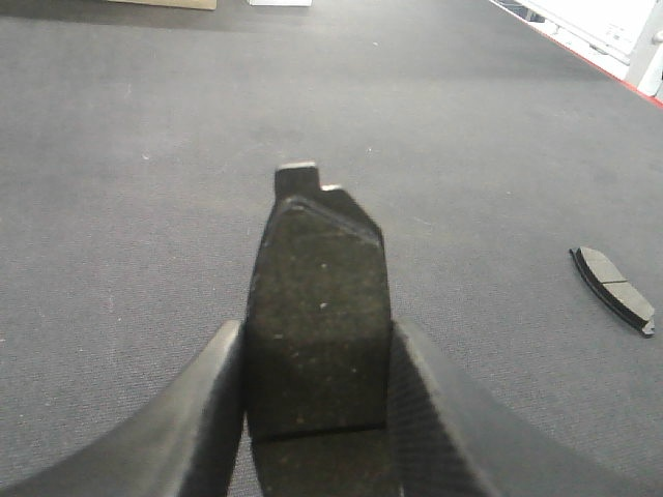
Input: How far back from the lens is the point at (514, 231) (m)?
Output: about 0.574 meters
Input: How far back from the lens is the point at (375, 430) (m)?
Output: about 0.114 meters
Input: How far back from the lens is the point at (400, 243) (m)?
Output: about 0.529 meters
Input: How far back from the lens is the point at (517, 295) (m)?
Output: about 0.493 meters
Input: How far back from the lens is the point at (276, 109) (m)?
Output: about 0.731 meters
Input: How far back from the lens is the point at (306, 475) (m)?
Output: about 0.112 meters
